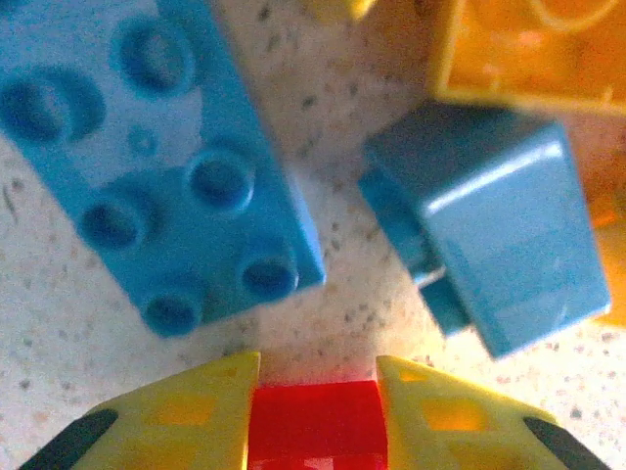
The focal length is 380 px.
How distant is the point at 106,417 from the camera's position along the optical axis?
0.062m

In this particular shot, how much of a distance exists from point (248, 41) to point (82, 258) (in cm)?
5.5

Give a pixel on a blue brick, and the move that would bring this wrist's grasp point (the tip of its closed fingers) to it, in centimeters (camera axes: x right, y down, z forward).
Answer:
(156, 166), offset (-2.2, -4.3, -4.2)

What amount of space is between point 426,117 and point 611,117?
0.133ft

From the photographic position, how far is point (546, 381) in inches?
4.25

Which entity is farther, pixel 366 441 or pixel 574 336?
pixel 574 336

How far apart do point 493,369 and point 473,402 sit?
0.140ft

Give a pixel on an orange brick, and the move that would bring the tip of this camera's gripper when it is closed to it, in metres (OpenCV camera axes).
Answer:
(528,49), offset (0.026, -0.058, -0.045)

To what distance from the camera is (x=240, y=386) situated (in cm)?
7.2

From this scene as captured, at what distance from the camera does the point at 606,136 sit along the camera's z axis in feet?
0.249

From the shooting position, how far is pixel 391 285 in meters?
0.088

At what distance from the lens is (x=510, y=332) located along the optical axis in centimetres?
5.6

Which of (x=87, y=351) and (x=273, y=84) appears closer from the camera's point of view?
(x=273, y=84)

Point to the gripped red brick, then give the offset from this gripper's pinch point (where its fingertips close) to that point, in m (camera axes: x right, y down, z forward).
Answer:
(315, 426), offset (-0.001, 0.008, -0.009)

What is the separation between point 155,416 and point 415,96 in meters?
0.073

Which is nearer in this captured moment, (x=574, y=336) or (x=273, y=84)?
(x=273, y=84)

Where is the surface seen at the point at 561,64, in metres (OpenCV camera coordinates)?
(0.033, -0.022, 0.049)

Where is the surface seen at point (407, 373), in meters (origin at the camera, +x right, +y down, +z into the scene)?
(0.020, 0.029, 0.079)

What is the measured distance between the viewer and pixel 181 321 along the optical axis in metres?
0.063

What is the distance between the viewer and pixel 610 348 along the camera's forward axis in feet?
0.341
